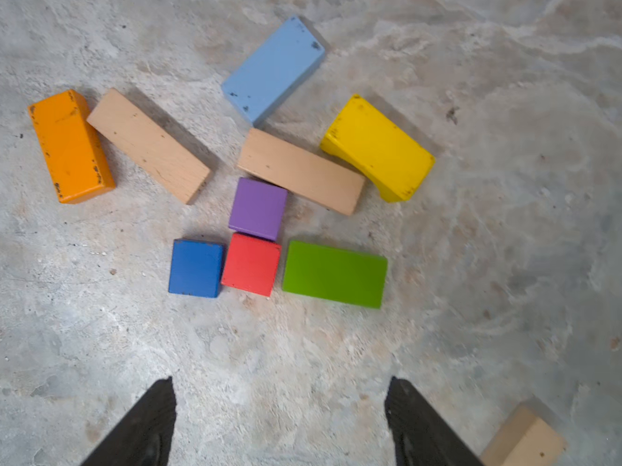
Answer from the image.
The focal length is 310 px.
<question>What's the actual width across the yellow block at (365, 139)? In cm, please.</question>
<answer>The yellow block at (365, 139): about 3.1 centimetres.</answer>
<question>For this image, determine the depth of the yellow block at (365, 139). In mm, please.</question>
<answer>It's roughly 175 millimetres from the lens.</answer>
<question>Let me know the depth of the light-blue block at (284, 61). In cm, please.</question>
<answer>That's 18.8 centimetres.</answer>
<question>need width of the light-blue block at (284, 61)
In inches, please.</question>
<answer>Best guess: 1.2 inches.</answer>
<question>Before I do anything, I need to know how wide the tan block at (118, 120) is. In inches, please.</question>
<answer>1.0 inches</answer>
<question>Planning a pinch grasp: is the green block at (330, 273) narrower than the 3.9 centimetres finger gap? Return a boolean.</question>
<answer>true</answer>
